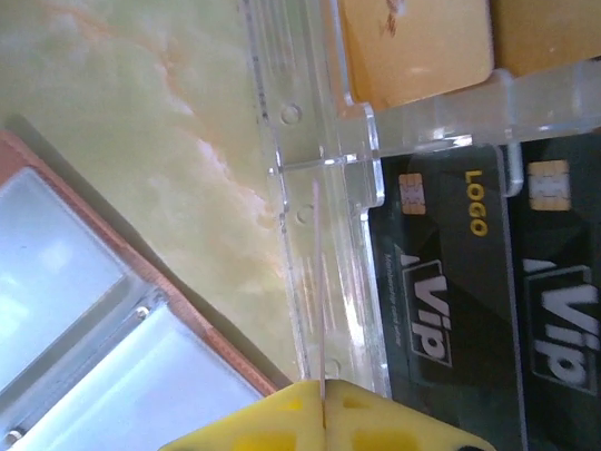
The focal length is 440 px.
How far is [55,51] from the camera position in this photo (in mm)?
155

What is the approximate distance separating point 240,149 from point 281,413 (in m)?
0.107

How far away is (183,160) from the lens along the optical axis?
16.1 centimetres

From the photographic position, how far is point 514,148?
9.4 centimetres

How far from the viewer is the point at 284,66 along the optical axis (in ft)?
0.515

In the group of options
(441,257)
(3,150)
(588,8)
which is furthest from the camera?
(3,150)

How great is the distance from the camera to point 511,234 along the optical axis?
0.102 meters

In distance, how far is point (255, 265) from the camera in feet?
0.546

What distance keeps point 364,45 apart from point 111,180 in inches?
4.07

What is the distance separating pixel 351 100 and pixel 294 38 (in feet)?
0.160

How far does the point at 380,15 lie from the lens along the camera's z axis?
105mm

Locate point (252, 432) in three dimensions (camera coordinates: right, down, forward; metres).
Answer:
(-0.008, 0.034, 0.071)

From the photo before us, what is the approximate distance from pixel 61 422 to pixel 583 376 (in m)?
0.177

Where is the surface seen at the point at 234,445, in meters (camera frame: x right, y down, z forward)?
(-0.011, 0.035, 0.069)

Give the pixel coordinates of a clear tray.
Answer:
[314, 130]

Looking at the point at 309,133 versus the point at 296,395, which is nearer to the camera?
the point at 296,395

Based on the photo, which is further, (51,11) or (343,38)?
(51,11)

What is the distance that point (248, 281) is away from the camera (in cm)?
16.7
